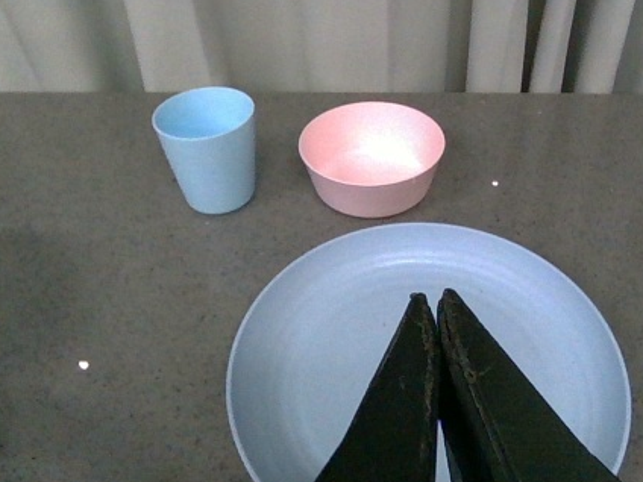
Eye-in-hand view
[request] What's the real length of the blue cup at pixel 210,112, longest dimension? Roughly is fine.
[reply] 4 in.
[request] Estimate the camera's range to the blue cup at pixel 210,112.
[A] 5 in
[B] 10 in
[C] 20 in
[reply] [C] 20 in
[request] gripper aperture needed for the pink bowl at pixel 372,153?
[A] 4 in
[B] 2 in
[C] 1 in
[D] 9 in
[reply] [A] 4 in
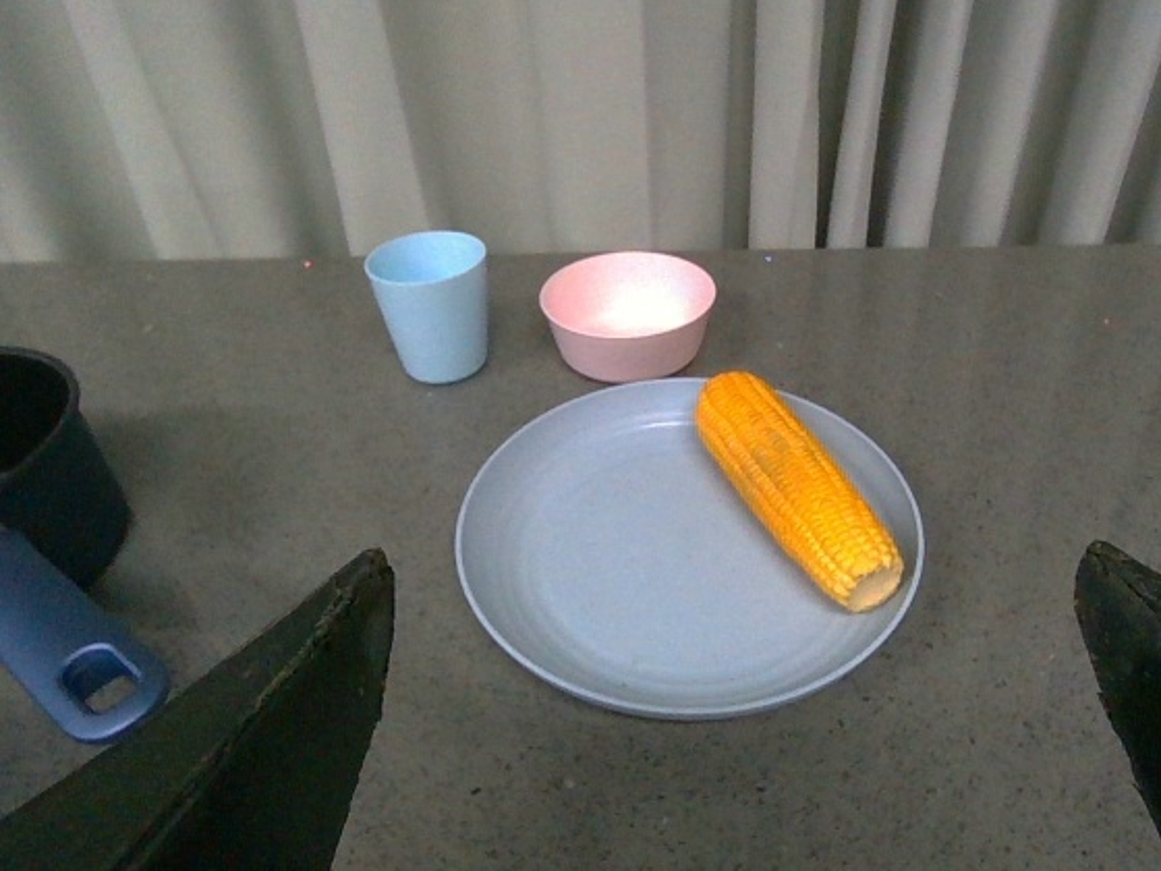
[request] Estimate the camera's range to the corn at pixel 780,467.
[A] 4 in
[B] 16 in
[C] 8 in
[reply] [B] 16 in
[request] gripper aperture needed for the corn at pixel 780,467?
[A] 1 in
[B] 2 in
[reply] [B] 2 in
